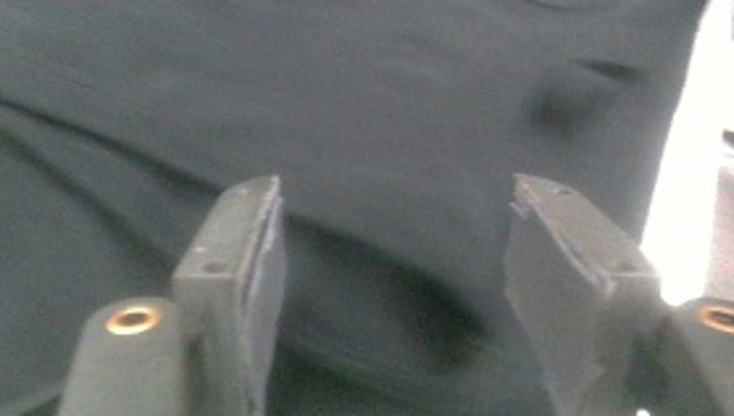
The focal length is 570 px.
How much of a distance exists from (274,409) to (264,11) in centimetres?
14.1

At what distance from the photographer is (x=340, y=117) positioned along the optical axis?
186 millimetres

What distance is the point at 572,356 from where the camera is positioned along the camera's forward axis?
0.079 metres

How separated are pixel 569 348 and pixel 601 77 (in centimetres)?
17.8

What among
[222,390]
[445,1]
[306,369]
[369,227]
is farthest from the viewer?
[445,1]

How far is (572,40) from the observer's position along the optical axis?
0.237 metres

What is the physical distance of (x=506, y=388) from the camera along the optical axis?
0.141 m

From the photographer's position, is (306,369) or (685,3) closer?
(306,369)

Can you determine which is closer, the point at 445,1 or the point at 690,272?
the point at 690,272

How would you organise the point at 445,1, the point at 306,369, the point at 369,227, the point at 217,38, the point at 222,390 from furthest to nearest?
1. the point at 445,1
2. the point at 217,38
3. the point at 369,227
4. the point at 306,369
5. the point at 222,390

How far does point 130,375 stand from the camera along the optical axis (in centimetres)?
6.0

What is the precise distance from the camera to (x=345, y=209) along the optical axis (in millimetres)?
163

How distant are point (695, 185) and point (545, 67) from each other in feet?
0.231

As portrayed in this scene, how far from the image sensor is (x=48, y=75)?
16.0 cm

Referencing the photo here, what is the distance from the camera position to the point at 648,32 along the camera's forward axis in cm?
25.1

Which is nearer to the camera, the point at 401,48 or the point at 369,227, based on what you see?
the point at 369,227

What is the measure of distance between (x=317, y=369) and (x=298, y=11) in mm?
135

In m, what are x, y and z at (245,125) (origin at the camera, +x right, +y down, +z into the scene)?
(-0.038, -0.026, 0.174)

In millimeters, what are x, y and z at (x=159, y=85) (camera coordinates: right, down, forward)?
(-64, -38, 172)

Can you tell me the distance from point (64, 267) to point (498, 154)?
0.137 m

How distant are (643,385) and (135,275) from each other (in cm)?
10.8

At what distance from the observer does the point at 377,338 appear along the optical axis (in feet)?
0.463

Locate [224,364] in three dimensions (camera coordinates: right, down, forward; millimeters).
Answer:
(-18, 19, 71)
